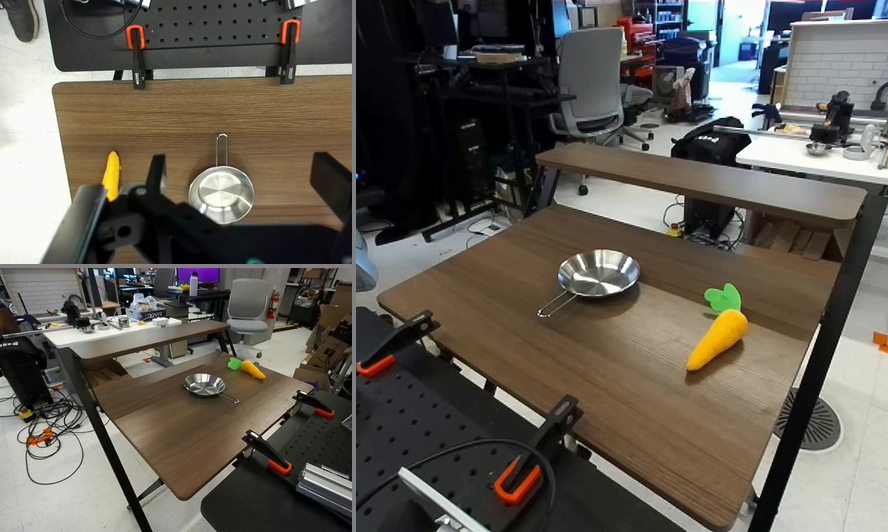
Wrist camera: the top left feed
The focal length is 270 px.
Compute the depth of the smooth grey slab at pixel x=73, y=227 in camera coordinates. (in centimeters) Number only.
9.4
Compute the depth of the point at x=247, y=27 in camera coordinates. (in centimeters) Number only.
44.1
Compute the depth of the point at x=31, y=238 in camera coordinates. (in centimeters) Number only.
154.7
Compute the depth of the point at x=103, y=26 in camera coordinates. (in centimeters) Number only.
47.1
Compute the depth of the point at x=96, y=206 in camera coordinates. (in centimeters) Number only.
10.4
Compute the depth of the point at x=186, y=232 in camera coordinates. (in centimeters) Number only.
8.4
